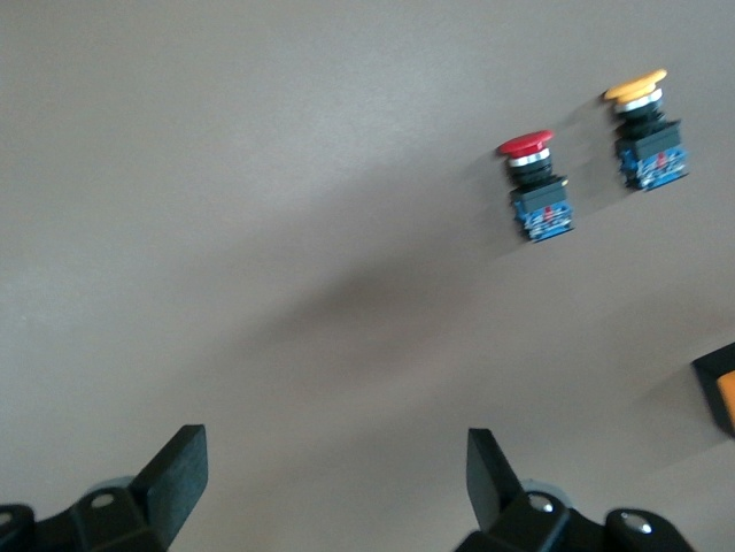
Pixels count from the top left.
In the left-right direction, the red-capped button at pixel (535,190) is displaced from the claw by 13.5 cm right.
In the pointing direction, the distance still to close between the jaws and the yellow-capped button at pixel (644,127) is 17.6 cm.
Lining the jaws up with the yellow-capped button at pixel (644,127) requires a translation of 21.4 cm right and 15.1 cm up.
The gripper's remaining advance to be level with the red-capped button at pixel (535,190) is 17.7 cm.
To line up on the red-capped button at pixel (535,190), the camera view shows the gripper should go up.
